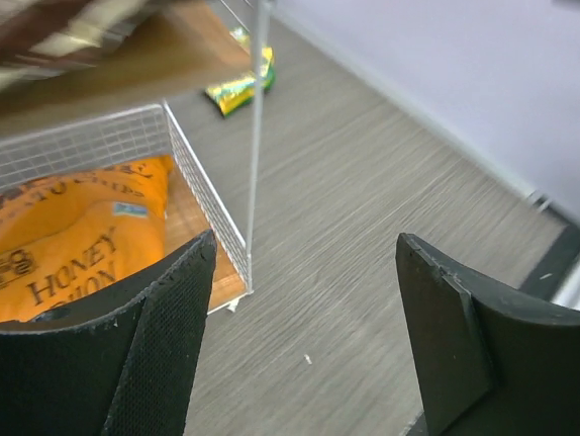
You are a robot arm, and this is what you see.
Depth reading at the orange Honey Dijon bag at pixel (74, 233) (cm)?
30.1
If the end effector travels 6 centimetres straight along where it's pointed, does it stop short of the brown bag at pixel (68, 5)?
nope
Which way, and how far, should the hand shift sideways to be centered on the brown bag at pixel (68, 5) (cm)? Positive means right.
-6.8
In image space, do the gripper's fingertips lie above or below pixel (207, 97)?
below
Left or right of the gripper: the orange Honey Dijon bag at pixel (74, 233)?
left
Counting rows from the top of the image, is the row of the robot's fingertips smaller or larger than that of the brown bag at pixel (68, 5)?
larger
